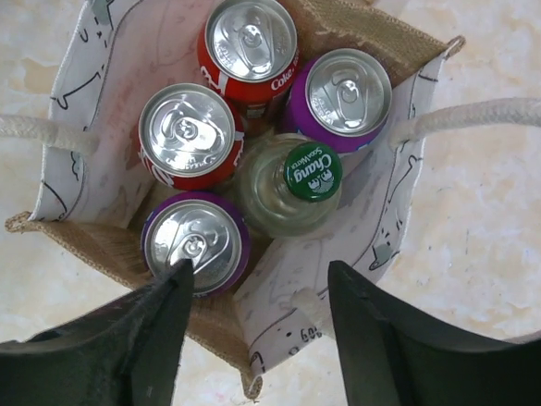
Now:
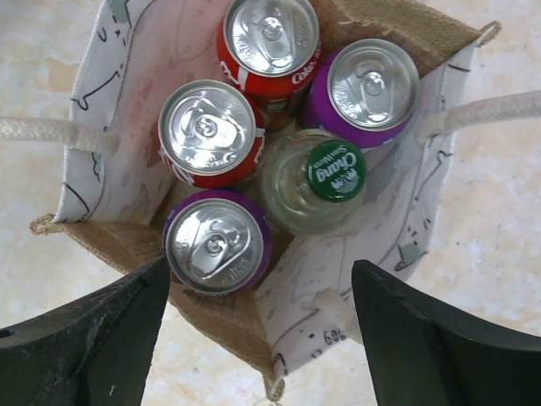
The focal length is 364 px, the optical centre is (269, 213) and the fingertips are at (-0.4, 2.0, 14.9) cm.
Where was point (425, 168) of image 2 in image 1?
[398, 172]
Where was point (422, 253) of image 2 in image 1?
[394, 253]
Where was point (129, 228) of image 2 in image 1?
[106, 230]
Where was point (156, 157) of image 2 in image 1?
[136, 159]
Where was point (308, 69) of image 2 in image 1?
[286, 76]
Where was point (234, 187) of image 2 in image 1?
[213, 189]
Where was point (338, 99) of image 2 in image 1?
[316, 105]
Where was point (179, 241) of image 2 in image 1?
[158, 242]
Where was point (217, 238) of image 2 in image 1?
[196, 239]
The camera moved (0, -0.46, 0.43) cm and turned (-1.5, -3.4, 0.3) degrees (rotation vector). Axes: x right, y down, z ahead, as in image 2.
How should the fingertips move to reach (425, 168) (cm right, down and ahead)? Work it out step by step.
Same point in image 1: (398, 172)
Lens distortion: small
With the camera's turn undone = (398, 172) rotated by (1.5, 3.4, -0.3) degrees = (423, 160)
Disparity in y = 160 - 168 = -8 px, too small to triangulate
Depth by eye ~ 19.0 cm
Right of the camera = (x - centre x) * depth / focal length = (425 - 269) * 19.0 / 364 = 8.1 cm
Down from the camera = (y - centre y) * depth / focal length = (168 - 213) * 19.0 / 364 = -2.3 cm
Offset = (right, down, depth) - fingertips = (8.1, -2.3, 19.0) - (-0.4, 2.0, 14.9) = (8.5, -4.3, 4.1) cm
If I closed now, would that point be between the fingertips? no
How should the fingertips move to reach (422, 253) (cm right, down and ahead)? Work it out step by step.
Same point in image 1: (394, 253)
Lens distortion: small
With the camera's turn undone = (394, 253) rotated by (1.5, 3.4, -0.3) degrees = (419, 243)
Disparity in y = 243 - 253 = -10 px
Pixels from centre = 243 - 213 = 30 px
Depth = (focal length * move down - pixels from centre * move ahead) / disparity = (364 * (-0.46) - 30 * 0.43) / (-10) = (-167.44 - 12.9) / (-10) = -180.34 / (-10) = 18.0 cm
Right of the camera = (x - centre x) * depth / focal length = (422 - 269) * 18.0 / 364 = 7.6 cm
Down from the camera = (y - centre y) * depth / focal length = (253 - 213) * 18.0 / 364 = 2.0 cm
Offset = (right, down, depth) - fingertips = (7.6, 2.0, 18.0) - (-0.4, 2.0, 14.9) = (8.0, 0.0, 3.1) cm
If I closed now, would that point be between the fingertips? no
